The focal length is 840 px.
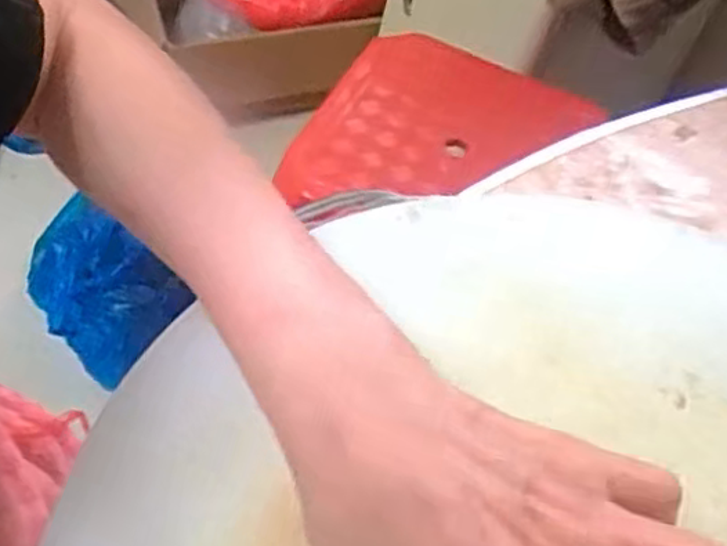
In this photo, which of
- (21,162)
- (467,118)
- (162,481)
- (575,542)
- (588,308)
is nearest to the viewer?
(575,542)

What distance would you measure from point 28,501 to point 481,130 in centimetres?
58.3

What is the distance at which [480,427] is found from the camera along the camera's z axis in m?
0.290

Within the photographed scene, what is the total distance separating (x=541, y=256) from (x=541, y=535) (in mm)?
170

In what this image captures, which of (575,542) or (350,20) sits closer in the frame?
(575,542)

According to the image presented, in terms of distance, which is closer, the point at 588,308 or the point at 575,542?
the point at 575,542

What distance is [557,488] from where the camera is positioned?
0.287 m

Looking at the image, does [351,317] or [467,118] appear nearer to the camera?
[351,317]

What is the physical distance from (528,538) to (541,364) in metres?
0.123

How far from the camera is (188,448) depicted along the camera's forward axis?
33.4cm

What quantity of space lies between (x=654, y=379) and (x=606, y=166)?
14.9cm

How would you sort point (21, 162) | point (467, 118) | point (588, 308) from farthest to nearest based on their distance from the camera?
1. point (21, 162)
2. point (467, 118)
3. point (588, 308)

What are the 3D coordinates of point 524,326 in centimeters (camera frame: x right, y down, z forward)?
(7.0, 2.3, 39.7)

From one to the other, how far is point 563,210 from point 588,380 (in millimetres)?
92

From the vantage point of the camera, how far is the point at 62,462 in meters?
0.495

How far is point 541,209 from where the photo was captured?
0.441 m

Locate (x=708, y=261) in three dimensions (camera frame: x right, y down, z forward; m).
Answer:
(0.159, -0.007, 0.427)

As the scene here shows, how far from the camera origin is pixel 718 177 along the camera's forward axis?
0.500m

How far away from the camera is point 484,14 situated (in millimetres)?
1486

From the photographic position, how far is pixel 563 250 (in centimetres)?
42.3

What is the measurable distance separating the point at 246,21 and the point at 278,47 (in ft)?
0.228

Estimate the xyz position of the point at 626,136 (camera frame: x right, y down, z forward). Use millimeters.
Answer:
(151, -82, 517)

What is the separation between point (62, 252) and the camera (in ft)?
3.288
